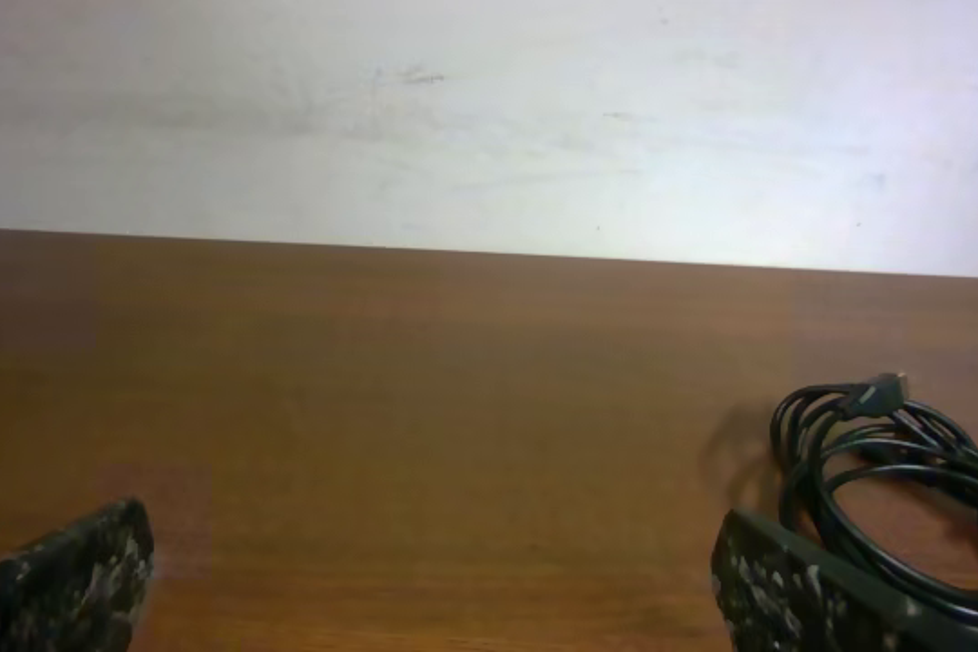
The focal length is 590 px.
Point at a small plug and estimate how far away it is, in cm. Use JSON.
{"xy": [875, 399], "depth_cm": 32.9}
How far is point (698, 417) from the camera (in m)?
0.398
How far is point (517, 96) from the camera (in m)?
0.548
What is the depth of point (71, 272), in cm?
55.8
